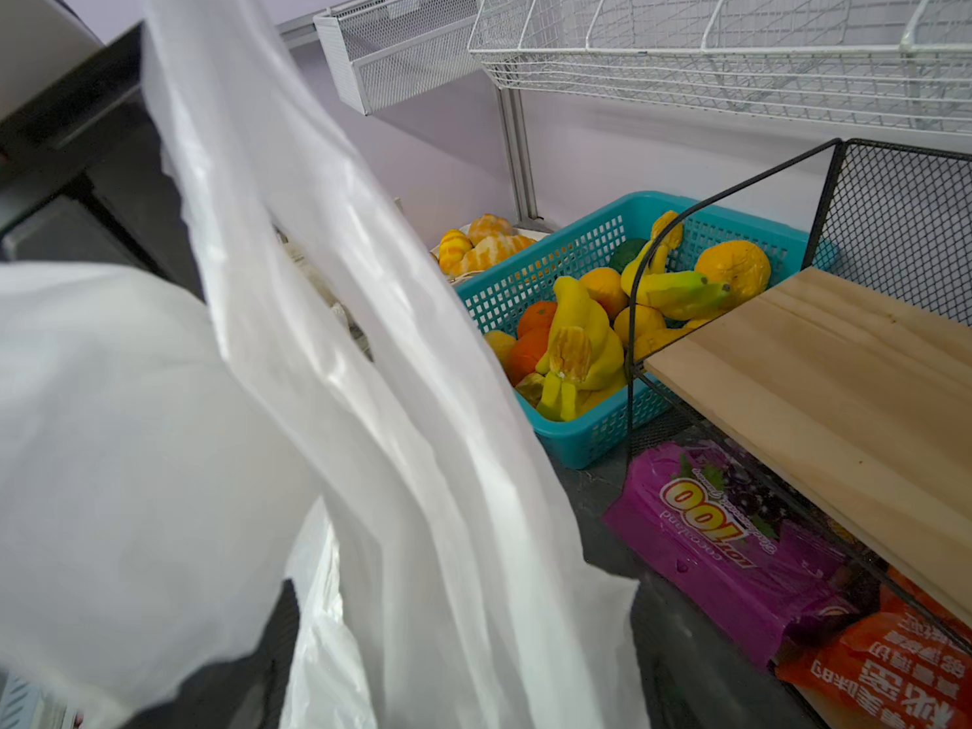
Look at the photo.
<question>Which vertical edge of the frame is the closest one to the purple snack bag at (675, 516), right or left?</question>
<answer>Right</answer>
<question>Starting from the middle of the photo, should the arm slide right or left to touch the black rack at (954, 232)?</question>
<answer>Right</answer>
